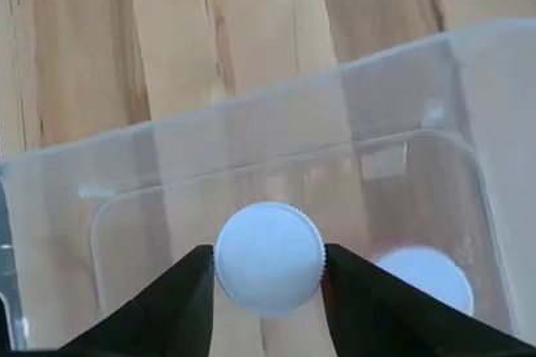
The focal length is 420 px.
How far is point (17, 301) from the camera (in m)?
0.225
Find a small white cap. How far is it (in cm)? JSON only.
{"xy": [269, 245], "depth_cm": 9.9}
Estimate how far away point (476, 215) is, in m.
0.157
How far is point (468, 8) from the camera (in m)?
0.160
